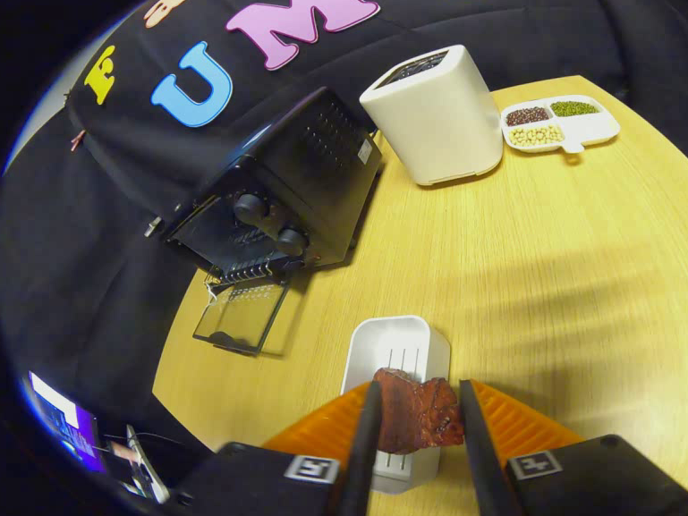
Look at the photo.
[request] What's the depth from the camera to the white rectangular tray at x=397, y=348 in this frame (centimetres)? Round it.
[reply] Roughly 24 cm.
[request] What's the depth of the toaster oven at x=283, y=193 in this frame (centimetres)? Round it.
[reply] Roughly 30 cm.
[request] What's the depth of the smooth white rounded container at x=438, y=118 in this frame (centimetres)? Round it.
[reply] Roughly 26 cm.
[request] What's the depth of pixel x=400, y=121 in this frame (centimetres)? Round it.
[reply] Roughly 28 cm.
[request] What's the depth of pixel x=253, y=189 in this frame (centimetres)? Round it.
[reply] Roughly 29 cm.
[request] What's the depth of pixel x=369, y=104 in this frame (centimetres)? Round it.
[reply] Roughly 28 cm.
